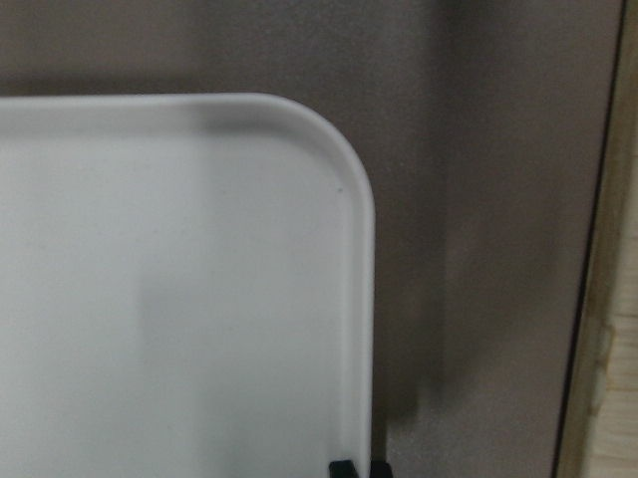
Estimate the distance that separates the surface at [98, 458] and the surface at [602, 119]. [m] 0.195 m.
What is the depth value of the surface at [602, 225] (m)? 0.138 m.
How far does the camera sit from the surface at [346, 289] (m)? 0.146 m.
